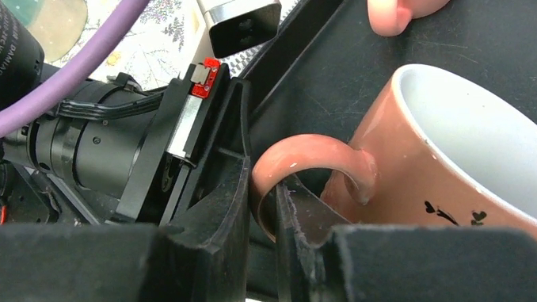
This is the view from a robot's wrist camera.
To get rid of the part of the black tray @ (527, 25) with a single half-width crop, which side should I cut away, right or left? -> right
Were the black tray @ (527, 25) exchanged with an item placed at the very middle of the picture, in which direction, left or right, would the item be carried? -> right
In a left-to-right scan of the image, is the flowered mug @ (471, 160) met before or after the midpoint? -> after
